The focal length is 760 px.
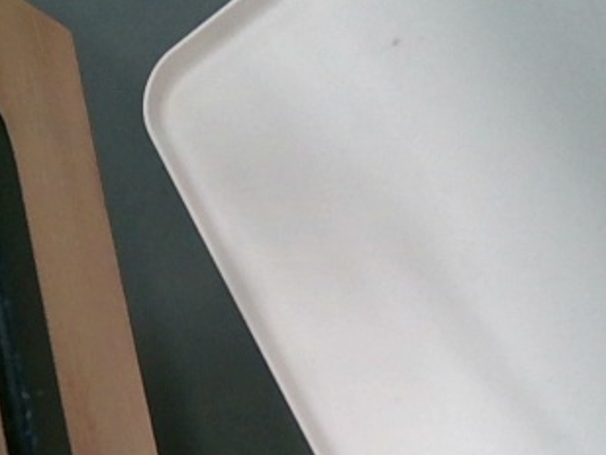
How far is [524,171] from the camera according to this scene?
377mm

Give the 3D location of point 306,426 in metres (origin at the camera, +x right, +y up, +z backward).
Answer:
(0.002, -0.105, -0.390)

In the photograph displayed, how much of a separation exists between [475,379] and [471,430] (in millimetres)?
25

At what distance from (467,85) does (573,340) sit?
135mm

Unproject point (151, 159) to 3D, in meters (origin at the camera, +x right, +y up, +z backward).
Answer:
(-0.088, 0.039, -0.441)

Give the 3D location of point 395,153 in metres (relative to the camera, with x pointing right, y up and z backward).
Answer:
(0.046, 0.037, -0.397)

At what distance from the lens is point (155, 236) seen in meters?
0.433

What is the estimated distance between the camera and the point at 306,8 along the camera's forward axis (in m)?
0.423

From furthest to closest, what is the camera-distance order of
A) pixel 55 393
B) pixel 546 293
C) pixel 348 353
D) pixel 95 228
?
pixel 348 353
pixel 546 293
pixel 95 228
pixel 55 393

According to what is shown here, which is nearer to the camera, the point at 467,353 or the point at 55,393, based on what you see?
the point at 55,393

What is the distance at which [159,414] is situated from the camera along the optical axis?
419 millimetres

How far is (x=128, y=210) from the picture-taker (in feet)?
1.446

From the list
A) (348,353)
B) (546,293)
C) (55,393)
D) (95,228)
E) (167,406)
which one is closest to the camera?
(55,393)

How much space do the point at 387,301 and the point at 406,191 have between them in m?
0.056

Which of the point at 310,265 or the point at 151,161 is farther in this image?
the point at 151,161

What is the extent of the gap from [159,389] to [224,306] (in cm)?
6.2

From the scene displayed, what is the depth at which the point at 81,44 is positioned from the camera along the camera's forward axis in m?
0.465

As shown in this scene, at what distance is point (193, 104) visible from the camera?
0.437 m

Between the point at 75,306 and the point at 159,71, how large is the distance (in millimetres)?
244

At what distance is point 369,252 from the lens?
39.4 centimetres

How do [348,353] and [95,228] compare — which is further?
[348,353]

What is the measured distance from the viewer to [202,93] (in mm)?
436
